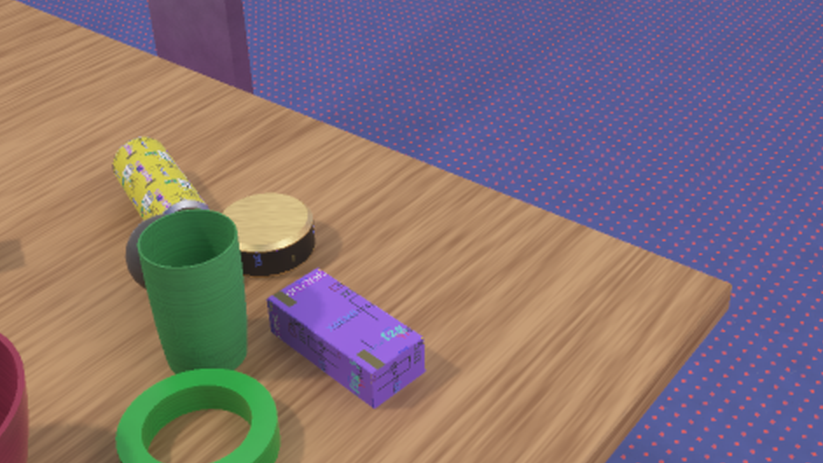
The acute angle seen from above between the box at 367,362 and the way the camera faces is 43°.
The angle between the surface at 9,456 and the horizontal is 80°.
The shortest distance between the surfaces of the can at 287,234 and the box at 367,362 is 0.046 m.
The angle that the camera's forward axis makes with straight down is 54°.
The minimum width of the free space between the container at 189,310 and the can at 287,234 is 0.057 m.
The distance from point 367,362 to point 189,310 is 0.133 m.
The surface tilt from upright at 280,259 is 0°.
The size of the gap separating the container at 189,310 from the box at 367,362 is 0.018 m.
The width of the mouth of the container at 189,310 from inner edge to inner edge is 0.069 m.
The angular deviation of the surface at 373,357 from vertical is 89°.
